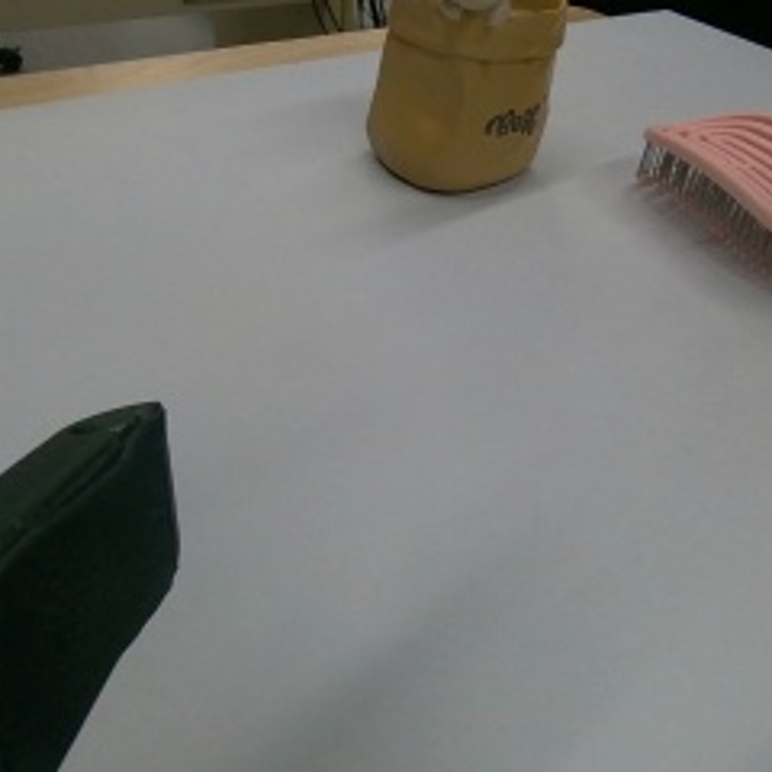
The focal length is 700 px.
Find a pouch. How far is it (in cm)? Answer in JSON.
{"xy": [468, 59], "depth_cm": 28.0}
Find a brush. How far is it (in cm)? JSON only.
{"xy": [770, 184], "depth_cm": 29.0}
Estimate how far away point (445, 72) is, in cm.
28.5
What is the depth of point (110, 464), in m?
0.07
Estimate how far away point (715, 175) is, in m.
0.30
